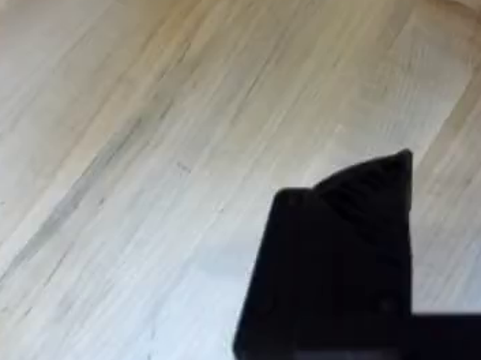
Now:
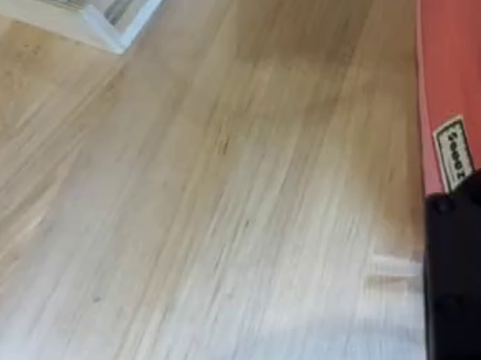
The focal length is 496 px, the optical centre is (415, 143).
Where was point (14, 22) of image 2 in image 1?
out of view
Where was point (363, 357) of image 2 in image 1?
[405, 55]
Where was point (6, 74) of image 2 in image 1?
out of view
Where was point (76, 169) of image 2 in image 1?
out of view
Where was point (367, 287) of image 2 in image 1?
[425, 1]
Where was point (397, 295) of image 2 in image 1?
[450, 16]
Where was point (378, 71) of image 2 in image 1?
out of view
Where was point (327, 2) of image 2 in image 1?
out of view
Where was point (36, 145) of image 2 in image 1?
out of view
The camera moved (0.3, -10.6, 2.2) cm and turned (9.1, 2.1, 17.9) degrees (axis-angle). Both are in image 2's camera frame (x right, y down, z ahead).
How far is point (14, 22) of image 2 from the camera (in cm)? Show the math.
Same point in image 1: out of view, so can't triangulate
Depth by eye ≈ 33.0 cm
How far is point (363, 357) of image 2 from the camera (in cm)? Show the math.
Same point in image 1: (405, 55)
Lens distortion: small
Without the rotation = (405, 55) rotated by (-9.1, -2.1, -17.9) degrees = (373, 143)
Disparity in y = 143 − 357 = -214 px
Pixels from centre = 143 − 143 = 0 px
Depth = (focal length × move down − pixels from centre × move ahead) ÷ disparity = (496 × (-10.6) − 0 × 2.2) ÷ (-214) = (-5257.6 − 0) ÷ (-214) = -5257.6 ÷ (-214) = 24.6 cm
